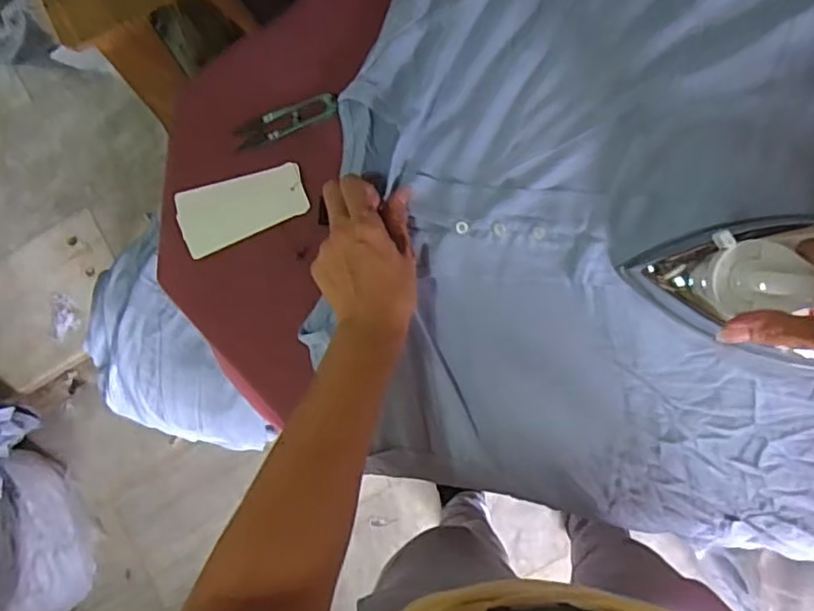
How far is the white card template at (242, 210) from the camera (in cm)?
56.4
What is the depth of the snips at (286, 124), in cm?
56.0
